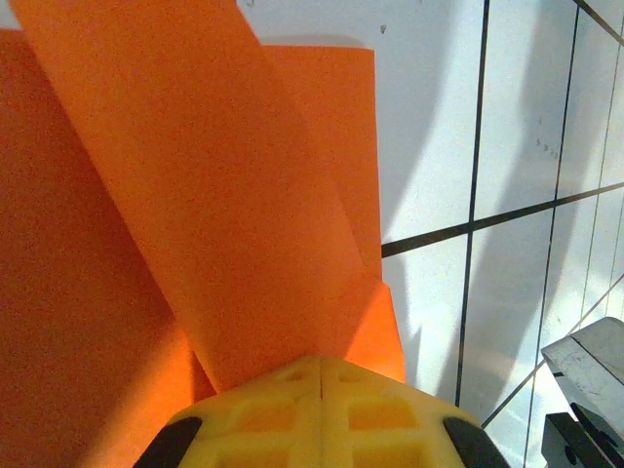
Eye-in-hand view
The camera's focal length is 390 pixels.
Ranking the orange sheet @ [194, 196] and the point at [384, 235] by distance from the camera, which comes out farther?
the point at [384, 235]
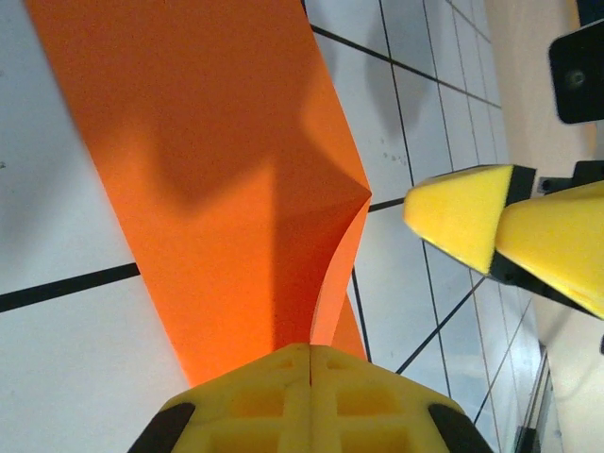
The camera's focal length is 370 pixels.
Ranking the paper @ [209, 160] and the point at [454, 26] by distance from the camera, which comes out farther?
the point at [454, 26]
